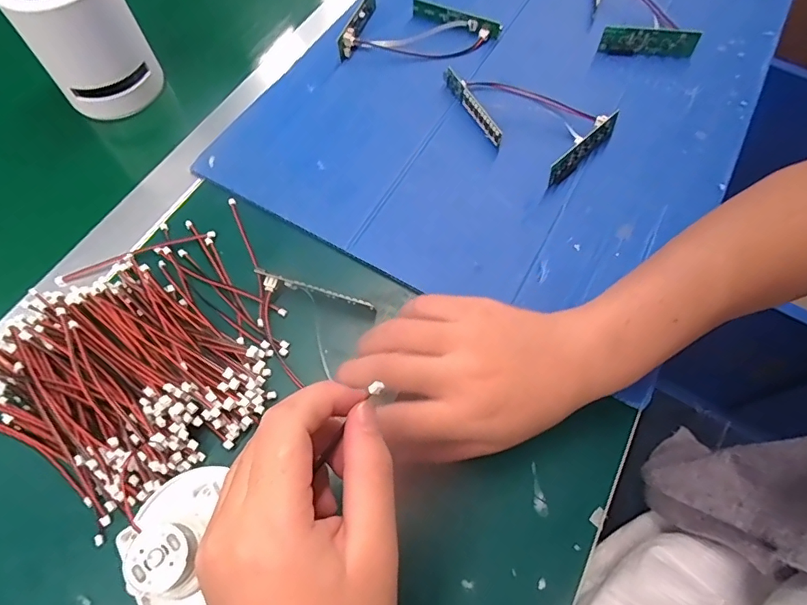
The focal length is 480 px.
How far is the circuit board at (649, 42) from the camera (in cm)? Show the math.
Opposite edges: (600, 40), (697, 44)
Physical size ≈ 8.6 cm
Size in the image = √((697 − 600)² + (44 − 40)²) = 97 px
Distance from the camera = focal length × physical size ÷ size in the image = 480 × 8.6 ÷ 97 = 42.6 cm
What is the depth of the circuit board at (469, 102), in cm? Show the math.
Opposite edges: (445, 69), (499, 144)
Physical size ≈ 7.5 cm
Size in the image = √((499 − 445)² + (144 − 69)²) = 92 px
Distance from the camera = focal length × physical size ÷ size in the image = 480 × 7.5 ÷ 92 = 39.1 cm
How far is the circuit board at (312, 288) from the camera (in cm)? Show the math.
Opposite edges: (253, 271), (375, 309)
Physical size ≈ 8.5 cm
Size in the image = √((375 − 253)² + (309 − 271)²) = 128 px
Distance from the camera = focal length × physical size ÷ size in the image = 480 × 8.5 ÷ 128 = 31.9 cm
